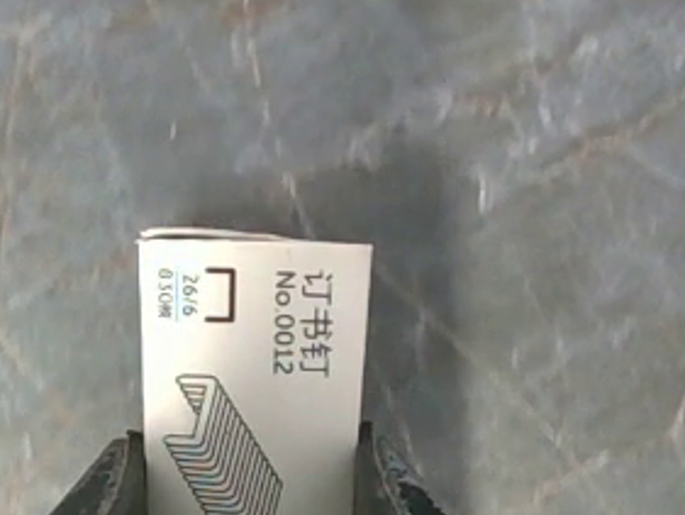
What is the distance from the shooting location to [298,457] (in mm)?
134

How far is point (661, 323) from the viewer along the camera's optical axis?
0.157 m

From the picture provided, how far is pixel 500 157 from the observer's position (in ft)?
0.509

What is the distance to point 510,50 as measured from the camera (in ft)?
0.508

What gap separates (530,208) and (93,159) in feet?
0.208

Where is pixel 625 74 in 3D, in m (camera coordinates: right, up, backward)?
(0.040, 0.026, -0.156)

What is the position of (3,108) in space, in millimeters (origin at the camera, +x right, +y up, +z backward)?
(-49, 21, -151)

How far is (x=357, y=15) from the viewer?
154mm

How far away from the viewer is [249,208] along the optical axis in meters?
0.153

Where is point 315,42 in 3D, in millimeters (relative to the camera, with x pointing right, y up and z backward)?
(-4, 30, -153)

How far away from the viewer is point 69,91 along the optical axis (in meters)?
0.152

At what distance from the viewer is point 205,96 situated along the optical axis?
0.153 meters

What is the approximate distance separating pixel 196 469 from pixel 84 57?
0.202 feet

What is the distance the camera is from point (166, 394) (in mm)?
133

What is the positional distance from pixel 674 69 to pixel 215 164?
0.067 meters

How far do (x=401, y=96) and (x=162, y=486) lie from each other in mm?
65

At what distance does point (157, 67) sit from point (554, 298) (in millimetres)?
66
